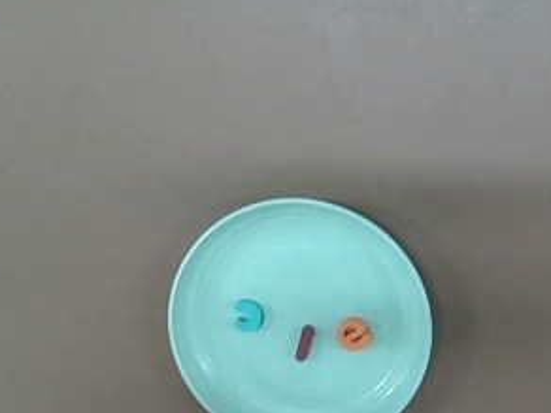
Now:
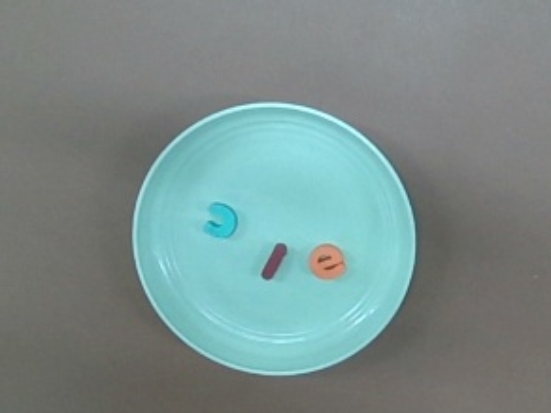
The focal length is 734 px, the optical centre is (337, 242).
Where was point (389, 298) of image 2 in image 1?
[417, 358]
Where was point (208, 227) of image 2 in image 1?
[238, 323]
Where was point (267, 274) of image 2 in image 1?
[300, 356]
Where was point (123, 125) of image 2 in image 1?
[145, 247]
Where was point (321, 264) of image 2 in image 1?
[348, 337]
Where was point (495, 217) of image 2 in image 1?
[504, 259]
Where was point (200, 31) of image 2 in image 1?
[193, 149]
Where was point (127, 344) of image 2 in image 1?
out of view
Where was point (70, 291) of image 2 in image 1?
[132, 403]
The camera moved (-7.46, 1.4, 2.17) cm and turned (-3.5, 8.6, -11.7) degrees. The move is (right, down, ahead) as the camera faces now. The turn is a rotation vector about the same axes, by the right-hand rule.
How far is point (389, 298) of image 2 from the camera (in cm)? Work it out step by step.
In image 1: (417, 358)
Lens distortion: small
Without the rotation = (417, 358) rotated by (3.5, -8.6, 11.7) degrees = (287, 315)
Disparity in x = 287 - 389 = -102 px
Pixels from centre = 287 - 337 = -50 px
Depth = (focal length * move right - pixels from centre * move ahead) / disparity = (734 * (-7.46) - (-50) * 2.17) / (-102) = (-5475.64 - (-108.5)) / (-102) = -5367.14 / (-102) = 52.6 cm
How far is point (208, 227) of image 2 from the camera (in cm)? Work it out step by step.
In image 1: (238, 323)
Lens distortion: small
Without the rotation = (238, 323) rotated by (3.5, -8.6, 11.7) degrees = (114, 246)
Disparity in x = 114 - 208 = -94 px
Pixels from centre = 114 - 337 = -223 px
Depth = (focal length * move right - pixels from centre * move ahead) / disparity = (734 * (-7.46) - (-223) * 2.17) / (-94) = (-5475.64 - (-483.91)) / (-94) = -4991.73 / (-94) = 53.1 cm
